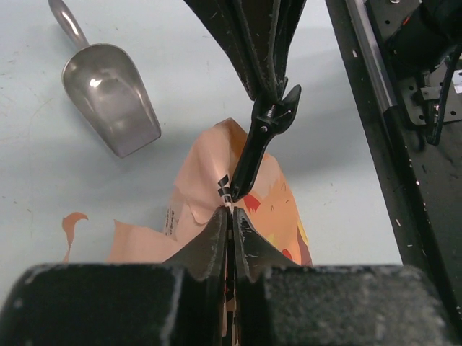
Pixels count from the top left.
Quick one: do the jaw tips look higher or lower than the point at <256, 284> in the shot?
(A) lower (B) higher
B
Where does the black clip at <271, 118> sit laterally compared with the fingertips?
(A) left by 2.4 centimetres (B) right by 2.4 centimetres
B
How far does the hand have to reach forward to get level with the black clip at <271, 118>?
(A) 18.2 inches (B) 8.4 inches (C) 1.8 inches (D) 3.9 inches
C
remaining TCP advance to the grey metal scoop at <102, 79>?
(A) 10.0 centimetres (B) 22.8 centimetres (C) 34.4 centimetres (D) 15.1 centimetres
B
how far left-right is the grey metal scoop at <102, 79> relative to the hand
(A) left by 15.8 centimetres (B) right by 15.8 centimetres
A
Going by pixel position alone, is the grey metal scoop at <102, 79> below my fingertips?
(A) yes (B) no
B
